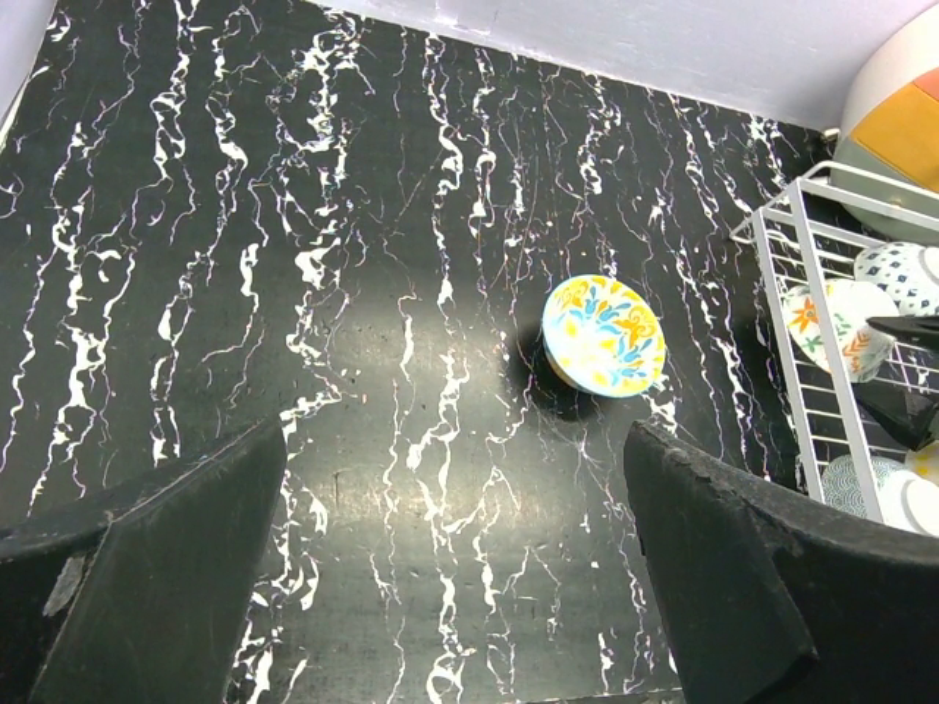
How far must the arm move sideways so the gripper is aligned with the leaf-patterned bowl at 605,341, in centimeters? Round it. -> 14 right
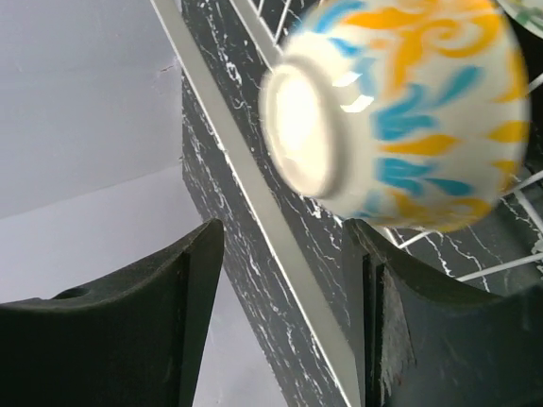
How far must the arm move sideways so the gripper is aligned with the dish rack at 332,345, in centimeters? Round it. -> 2 right
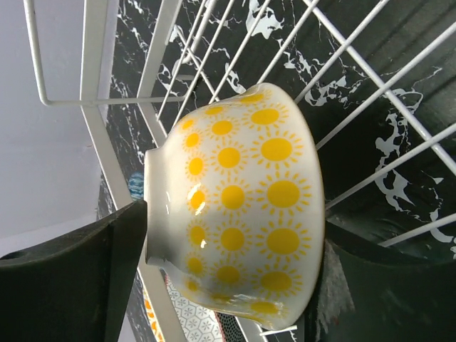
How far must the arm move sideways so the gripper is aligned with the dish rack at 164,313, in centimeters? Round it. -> 4 left
